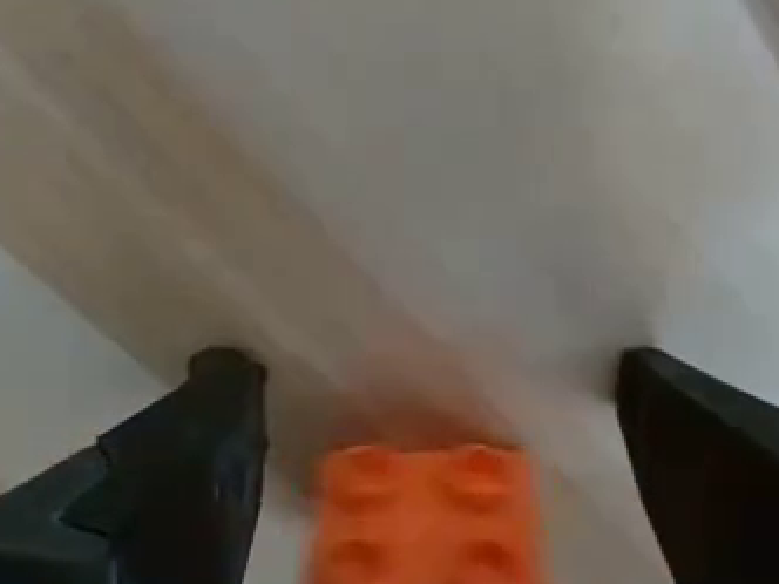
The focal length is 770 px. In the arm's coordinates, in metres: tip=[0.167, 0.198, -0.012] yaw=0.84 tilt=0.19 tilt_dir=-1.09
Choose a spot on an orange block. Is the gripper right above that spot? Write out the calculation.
Orange block: at (425, 578)
Where the gripper would land: (454, 386)
Offset right in the picture ≈ -0.004 m
Offset up in the picture ≈ -0.008 m
Picture right, in the arm's axes = (cos(yaw), sin(yaw)) = (cos(0.84), sin(0.84)) = (0.667, 0.745)
Picture up, in the arm's axes = (-sin(yaw), cos(yaw)) = (-0.745, 0.667)
Move = offset right × picture right + offset up × picture up = -0.004 × (0.667, 0.745) + (-0.008) × (-0.745, 0.667) = (0.003, -0.008) m
New position = tip + move = (0.167, 0.198) + (0.003, -0.008) = (0.170, 0.190) m
Distance to move = √(0.003² + (-0.008)²) = 0.009 m
Lined up (within 0.02 m)? 0.009 < 0.02, so yes
